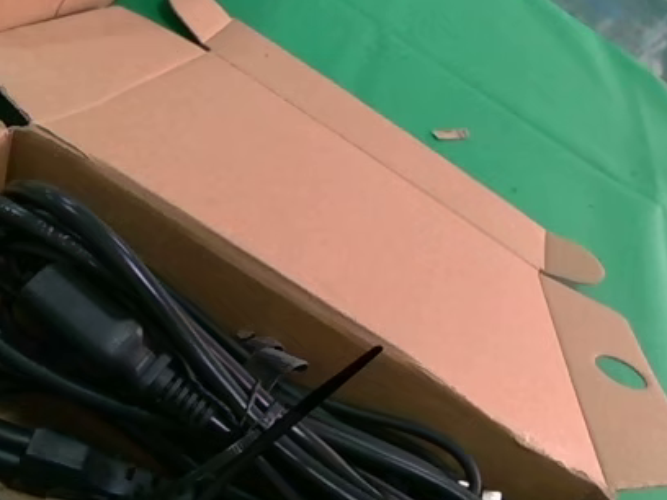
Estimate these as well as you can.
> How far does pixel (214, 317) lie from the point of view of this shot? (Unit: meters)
0.224
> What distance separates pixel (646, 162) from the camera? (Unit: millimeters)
572
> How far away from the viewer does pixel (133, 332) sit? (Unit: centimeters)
17.6
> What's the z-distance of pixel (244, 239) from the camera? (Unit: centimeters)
22.1
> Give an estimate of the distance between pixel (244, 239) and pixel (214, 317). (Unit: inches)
1.2
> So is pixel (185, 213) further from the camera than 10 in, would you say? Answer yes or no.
no
